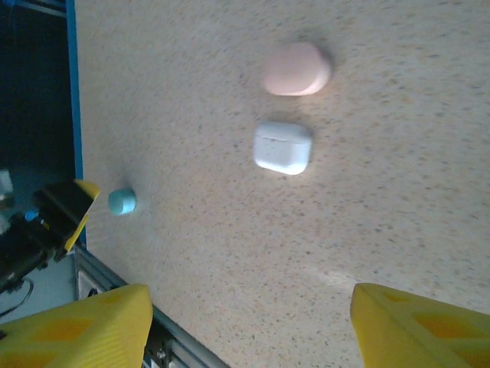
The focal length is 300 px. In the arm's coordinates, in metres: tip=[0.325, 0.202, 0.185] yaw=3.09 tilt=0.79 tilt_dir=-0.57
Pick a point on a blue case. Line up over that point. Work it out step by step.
Blue case: at (122, 201)
Spot straight below the gripper: (405, 214)
Offset right in the image ≈ -0.408 m
Offset up in the image ≈ -0.023 m (as if seen from straight overhead; perspective puts the point's pixel above the landing spot)
Image right, in the arm's axes = (cos(yaw), sin(yaw)) = (cos(3.09), sin(3.09)) = (-0.999, 0.052)
Image up, in the arm's axes = (-sin(yaw), cos(yaw)) = (-0.052, -0.999)
Move = offset right * image right + offset up * image up = -0.408 * (-0.999, 0.052) + (-0.023) * (-0.052, -0.999) = (0.409, 0.002) m
Target = tip + move = (0.325, 0.202) + (0.409, 0.002) = (0.734, 0.204) m
Distance to move = sqrt(0.409^2 + 0.002^2) = 0.409 m
Already lined up (within 0.02 m)? 0.409 >= 0.02, so no
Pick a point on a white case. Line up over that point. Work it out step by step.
White case: at (282, 148)
Spot straight below the gripper: (405, 214)
Offset right in the image ≈ -0.095 m
Offset up in the image ≈ 0.051 m
Image right, in the arm's axes = (cos(yaw), sin(yaw)) = (cos(3.09), sin(3.09)) = (-0.999, 0.052)
Image up, in the arm's axes = (-sin(yaw), cos(yaw)) = (-0.052, -0.999)
Move = offset right * image right + offset up * image up = -0.095 * (-0.999, 0.052) + 0.051 * (-0.052, -0.999) = (0.092, -0.056) m
Target = tip + move = (0.325, 0.202) + (0.092, -0.056) = (0.417, 0.146) m
Distance to move = sqrt(0.092^2 + (-0.056)^2) = 0.108 m
Already lined up (within 0.02 m)? 0.108 >= 0.02, so no
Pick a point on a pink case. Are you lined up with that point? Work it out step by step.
Pink case: at (295, 69)
Spot straight below the gripper: (405, 214)
Offset right in the image ≈ -0.078 m
Offset up in the image ≈ 0.114 m
Image right, in the arm's axes = (cos(yaw), sin(yaw)) = (cos(3.09), sin(3.09)) = (-0.999, 0.052)
Image up, in the arm's axes = (-sin(yaw), cos(yaw)) = (-0.052, -0.999)
Move = offset right * image right + offset up * image up = -0.078 * (-0.999, 0.052) + 0.114 * (-0.052, -0.999) = (0.072, -0.118) m
Target = tip + move = (0.325, 0.202) + (0.072, -0.118) = (0.397, 0.084) m
Distance to move = sqrt(0.072^2 + (-0.118)^2) = 0.138 m
Lined up (within 0.02 m)? 0.138 >= 0.02, so no
